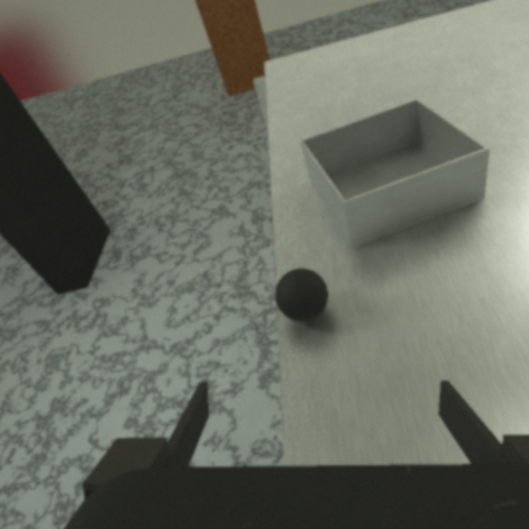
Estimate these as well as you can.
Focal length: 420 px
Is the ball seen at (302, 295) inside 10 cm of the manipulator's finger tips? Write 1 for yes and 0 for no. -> 0
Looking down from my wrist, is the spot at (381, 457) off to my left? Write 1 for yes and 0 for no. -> 0
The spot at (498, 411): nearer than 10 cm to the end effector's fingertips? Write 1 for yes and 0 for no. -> 0
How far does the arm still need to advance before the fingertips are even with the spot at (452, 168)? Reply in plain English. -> The remaining forward travel before the fingers are even with the spot at (452, 168) is 35 cm.
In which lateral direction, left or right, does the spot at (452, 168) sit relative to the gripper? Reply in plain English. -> The spot at (452, 168) lies to the gripper's right.
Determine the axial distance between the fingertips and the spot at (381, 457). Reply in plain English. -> Projected onto the approach axis, the distance from the fingertips to the spot at (381, 457) comes to 16 cm.
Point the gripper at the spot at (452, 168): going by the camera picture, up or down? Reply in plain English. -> In the camera picture, the jaws need to travel toward the spot at (452, 168) by going up.
